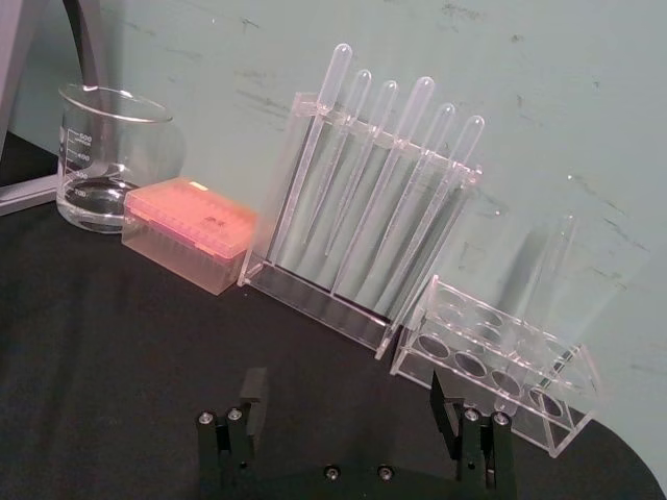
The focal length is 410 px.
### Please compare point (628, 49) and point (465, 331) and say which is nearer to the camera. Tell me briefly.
Should be point (628, 49).

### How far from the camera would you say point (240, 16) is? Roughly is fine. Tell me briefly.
Roughly 377 millimeters.

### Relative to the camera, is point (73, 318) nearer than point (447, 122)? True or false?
True

